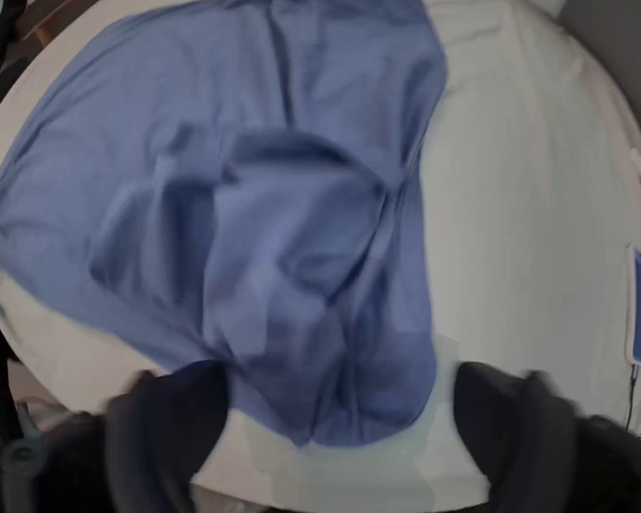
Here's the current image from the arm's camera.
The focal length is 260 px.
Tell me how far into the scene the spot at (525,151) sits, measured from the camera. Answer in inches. 7.9 inches
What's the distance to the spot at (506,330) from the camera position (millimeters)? 185 millimeters
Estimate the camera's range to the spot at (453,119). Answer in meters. 0.205 meters
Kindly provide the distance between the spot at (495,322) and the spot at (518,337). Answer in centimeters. 3.5 centimeters
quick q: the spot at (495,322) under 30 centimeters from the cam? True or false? True
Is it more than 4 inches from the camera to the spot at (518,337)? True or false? True
